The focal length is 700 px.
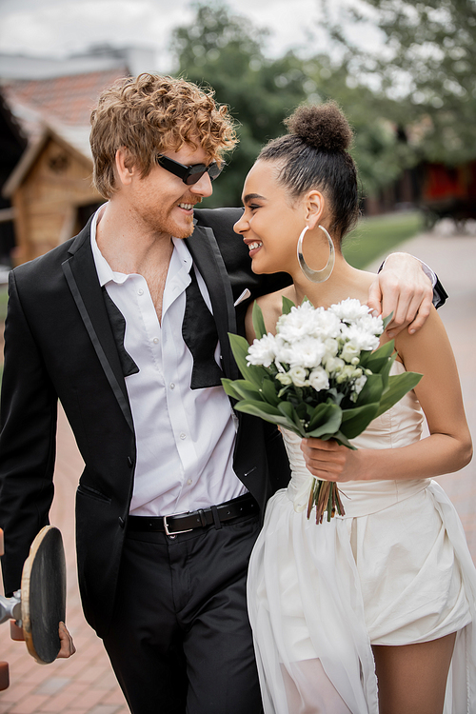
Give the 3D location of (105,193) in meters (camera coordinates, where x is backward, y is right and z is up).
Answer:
(-2.81, -0.53, 0.65)

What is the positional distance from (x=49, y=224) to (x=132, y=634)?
21.2 feet

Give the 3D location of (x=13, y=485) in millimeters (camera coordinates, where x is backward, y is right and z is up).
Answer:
(-2531, -809, -462)

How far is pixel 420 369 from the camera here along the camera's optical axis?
2244 mm

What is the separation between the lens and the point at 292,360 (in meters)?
1.77

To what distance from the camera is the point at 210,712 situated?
2326 millimetres

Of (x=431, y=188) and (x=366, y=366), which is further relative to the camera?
(x=431, y=188)

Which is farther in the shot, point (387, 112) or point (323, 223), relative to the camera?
point (387, 112)

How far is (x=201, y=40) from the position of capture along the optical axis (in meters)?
17.4

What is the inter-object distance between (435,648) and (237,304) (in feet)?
4.43

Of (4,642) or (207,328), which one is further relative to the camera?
(4,642)

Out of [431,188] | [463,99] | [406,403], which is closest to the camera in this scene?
[406,403]

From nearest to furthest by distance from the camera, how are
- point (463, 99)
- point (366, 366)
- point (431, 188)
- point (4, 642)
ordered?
point (366, 366) < point (4, 642) < point (463, 99) < point (431, 188)

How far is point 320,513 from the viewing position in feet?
7.04

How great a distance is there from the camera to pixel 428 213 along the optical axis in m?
33.8

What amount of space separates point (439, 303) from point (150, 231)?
1.10 m

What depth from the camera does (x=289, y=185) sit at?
2.45m

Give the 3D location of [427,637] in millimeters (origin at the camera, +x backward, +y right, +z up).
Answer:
(-2189, 592, -875)

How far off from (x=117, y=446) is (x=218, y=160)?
1.18m

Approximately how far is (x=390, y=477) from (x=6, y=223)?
29.3 meters

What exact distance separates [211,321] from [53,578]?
104 centimetres

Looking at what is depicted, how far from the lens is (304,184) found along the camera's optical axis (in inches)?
96.4

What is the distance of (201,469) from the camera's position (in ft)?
8.27
